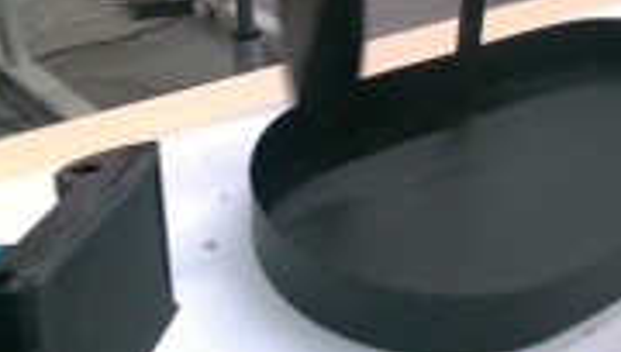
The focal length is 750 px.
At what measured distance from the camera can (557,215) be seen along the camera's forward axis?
1.053ft

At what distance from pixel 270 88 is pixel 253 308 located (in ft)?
0.590

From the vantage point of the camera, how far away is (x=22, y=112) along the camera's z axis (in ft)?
5.527

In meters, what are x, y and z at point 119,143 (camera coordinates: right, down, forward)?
(-0.095, -0.016, 0.381)

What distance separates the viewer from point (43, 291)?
72mm

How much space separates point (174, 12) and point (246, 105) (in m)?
1.850

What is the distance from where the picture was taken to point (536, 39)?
1.359 feet

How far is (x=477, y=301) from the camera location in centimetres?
24.0

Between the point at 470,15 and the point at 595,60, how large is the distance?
0.380ft

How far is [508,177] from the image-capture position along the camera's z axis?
1.137 feet

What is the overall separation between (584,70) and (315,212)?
204 mm

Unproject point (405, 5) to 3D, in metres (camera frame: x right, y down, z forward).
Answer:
(0.291, -0.519, 2.268)

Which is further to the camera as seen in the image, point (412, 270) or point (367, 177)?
point (367, 177)

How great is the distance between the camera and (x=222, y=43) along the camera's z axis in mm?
2004

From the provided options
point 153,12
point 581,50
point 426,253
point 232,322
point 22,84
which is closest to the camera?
point 232,322

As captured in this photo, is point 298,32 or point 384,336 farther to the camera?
point 298,32

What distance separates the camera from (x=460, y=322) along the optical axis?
0.246m

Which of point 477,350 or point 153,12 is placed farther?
point 153,12

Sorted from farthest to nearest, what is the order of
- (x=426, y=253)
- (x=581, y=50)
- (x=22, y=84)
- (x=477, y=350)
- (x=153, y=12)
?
(x=153, y=12), (x=22, y=84), (x=581, y=50), (x=426, y=253), (x=477, y=350)

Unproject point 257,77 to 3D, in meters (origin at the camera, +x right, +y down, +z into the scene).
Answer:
(-0.032, -0.060, 0.464)

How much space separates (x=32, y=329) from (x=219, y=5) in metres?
2.058

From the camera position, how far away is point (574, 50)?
1.398ft

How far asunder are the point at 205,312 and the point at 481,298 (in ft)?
0.334
